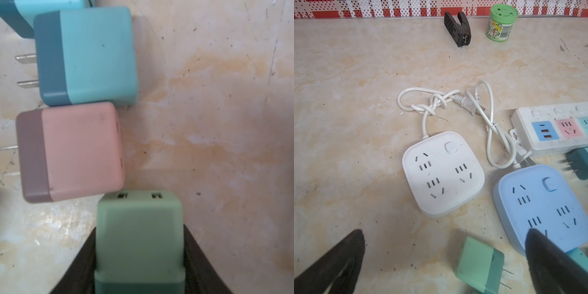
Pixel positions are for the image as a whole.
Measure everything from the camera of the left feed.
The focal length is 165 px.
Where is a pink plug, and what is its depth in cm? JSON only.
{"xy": [73, 152], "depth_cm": 7.5}
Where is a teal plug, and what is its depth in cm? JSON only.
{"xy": [94, 55], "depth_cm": 7.6}
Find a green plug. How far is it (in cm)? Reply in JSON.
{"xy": [138, 229], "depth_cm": 7.2}
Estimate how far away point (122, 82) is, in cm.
7.7
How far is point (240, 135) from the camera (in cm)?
9.7
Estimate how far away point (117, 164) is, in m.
0.076
